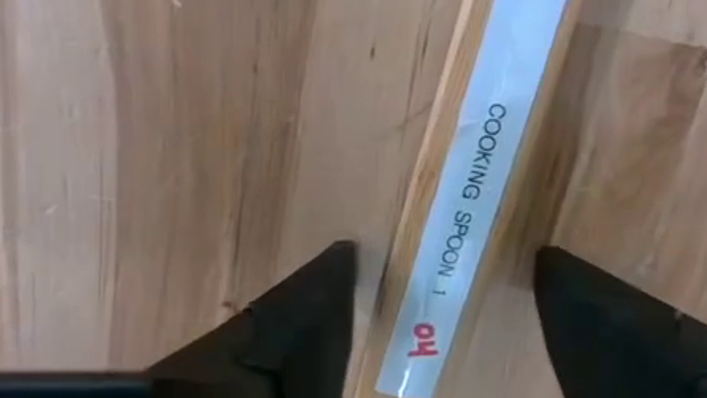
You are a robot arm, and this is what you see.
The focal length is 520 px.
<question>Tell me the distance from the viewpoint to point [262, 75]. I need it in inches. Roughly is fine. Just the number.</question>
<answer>3</answer>
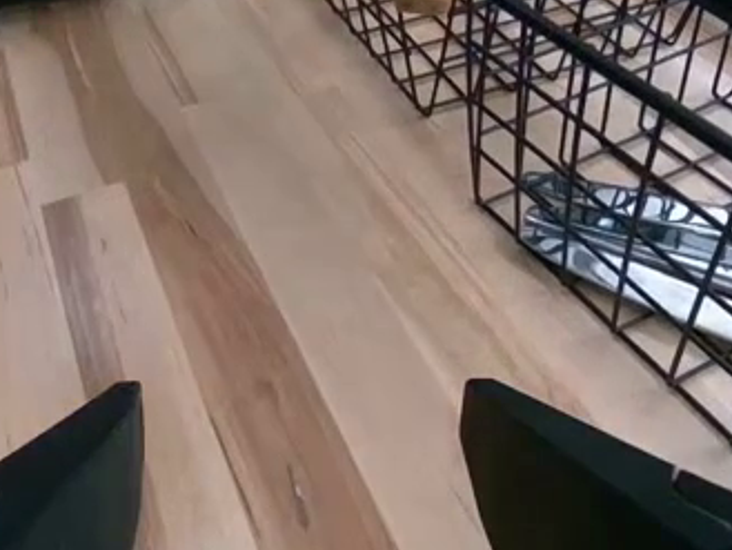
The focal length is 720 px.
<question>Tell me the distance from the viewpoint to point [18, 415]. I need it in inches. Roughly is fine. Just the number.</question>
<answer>11</answer>
